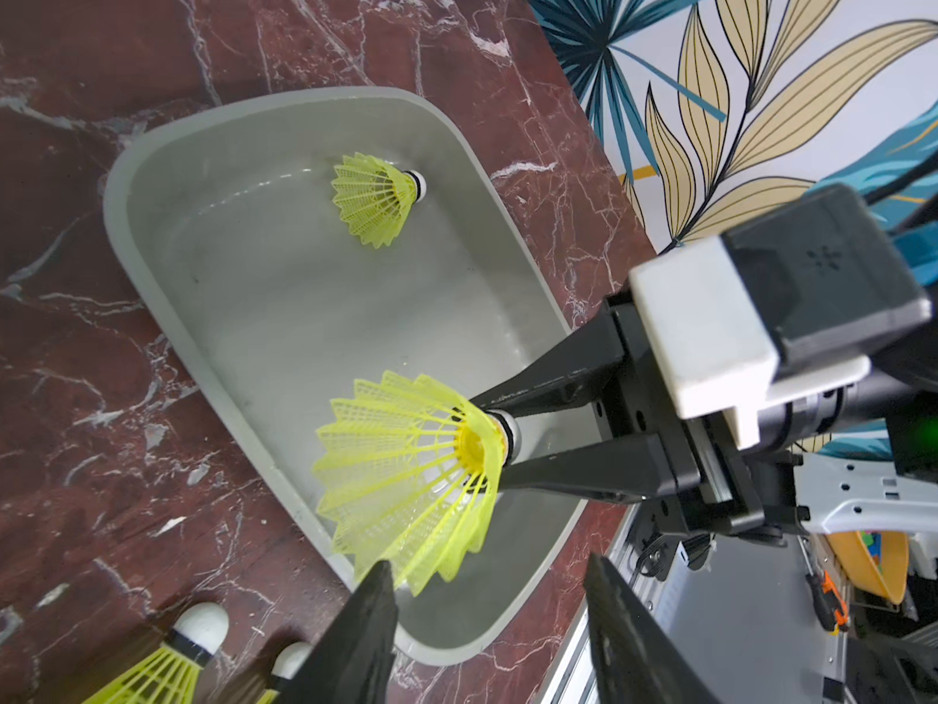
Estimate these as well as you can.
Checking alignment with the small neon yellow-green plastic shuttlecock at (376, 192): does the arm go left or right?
left
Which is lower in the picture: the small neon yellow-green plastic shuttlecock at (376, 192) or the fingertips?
the fingertips
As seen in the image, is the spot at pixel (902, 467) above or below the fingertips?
above
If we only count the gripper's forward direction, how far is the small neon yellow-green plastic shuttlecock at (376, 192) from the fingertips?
about 27.7 centimetres
